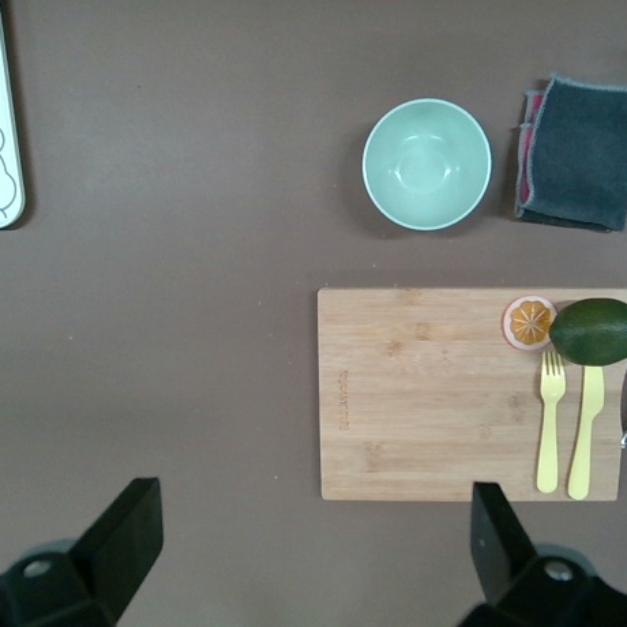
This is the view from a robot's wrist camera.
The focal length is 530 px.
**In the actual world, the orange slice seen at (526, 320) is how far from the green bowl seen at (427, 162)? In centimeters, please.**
Looks like 19.2 centimeters.

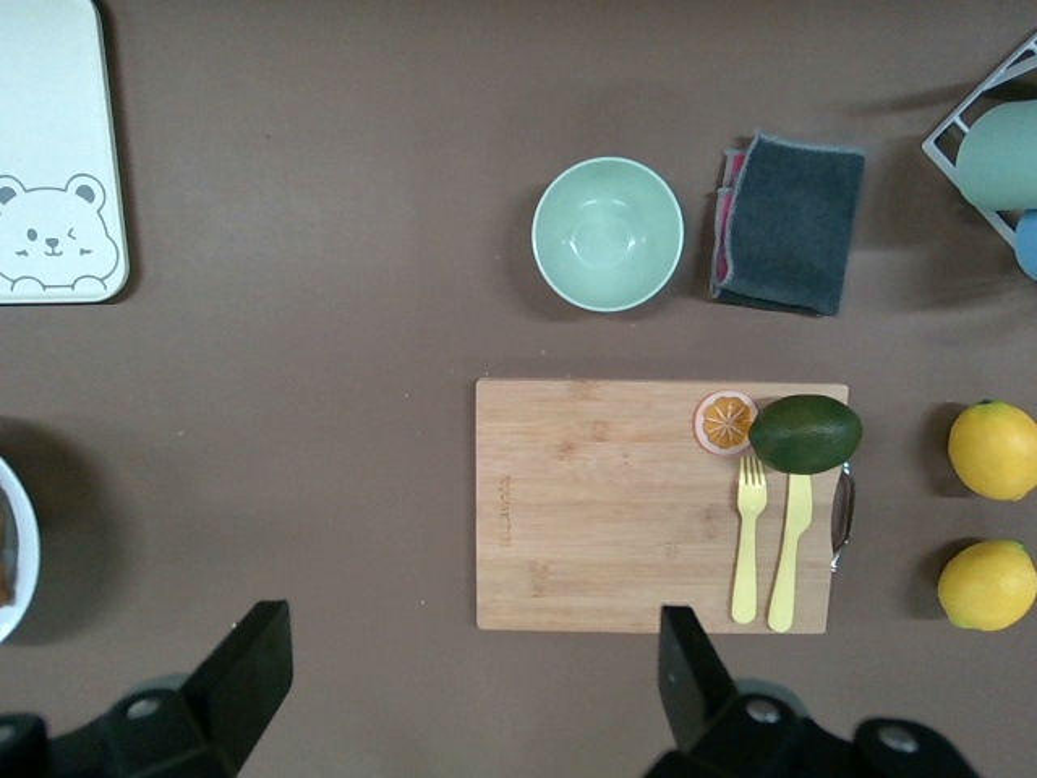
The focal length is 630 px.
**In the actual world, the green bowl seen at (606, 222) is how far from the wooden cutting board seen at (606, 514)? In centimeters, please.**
Looks like 25.9 centimeters.

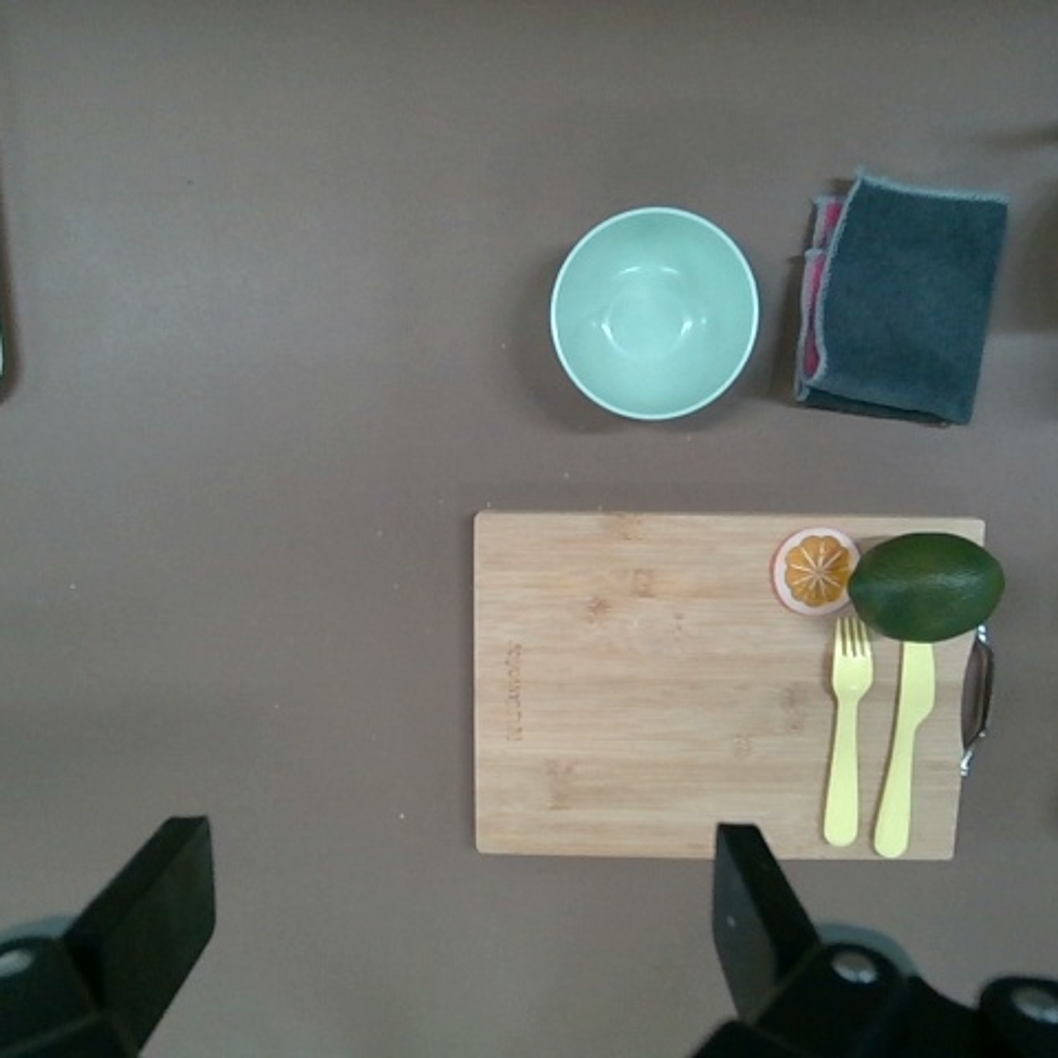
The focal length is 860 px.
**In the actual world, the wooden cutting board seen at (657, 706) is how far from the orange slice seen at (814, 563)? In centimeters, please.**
Looks like 13.9 centimeters.

